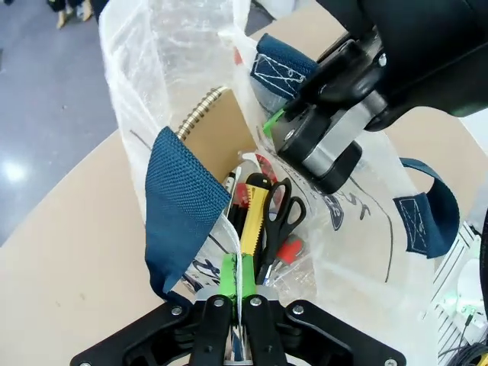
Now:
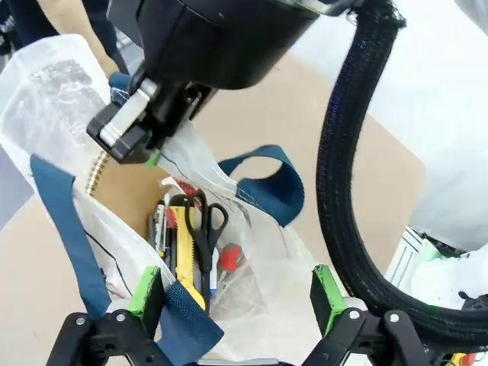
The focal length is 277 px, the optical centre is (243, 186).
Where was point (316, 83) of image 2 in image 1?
hidden
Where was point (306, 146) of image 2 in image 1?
hidden
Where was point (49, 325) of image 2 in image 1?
[98, 285]
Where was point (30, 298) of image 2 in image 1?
[81, 256]
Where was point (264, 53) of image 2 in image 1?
moved
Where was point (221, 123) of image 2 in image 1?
hidden
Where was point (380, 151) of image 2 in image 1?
[450, 139]
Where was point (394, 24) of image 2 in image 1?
moved
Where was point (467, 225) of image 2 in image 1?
out of view
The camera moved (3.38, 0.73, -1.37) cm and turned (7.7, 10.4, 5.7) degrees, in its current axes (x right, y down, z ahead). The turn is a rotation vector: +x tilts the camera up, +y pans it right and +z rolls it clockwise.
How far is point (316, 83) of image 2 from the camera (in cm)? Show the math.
In image 1: hidden, so can't triangulate
Depth by eye ≈ 63.3 cm
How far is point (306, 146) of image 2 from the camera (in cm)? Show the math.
In image 1: hidden, so can't triangulate
Depth by eye ≈ 54.5 cm
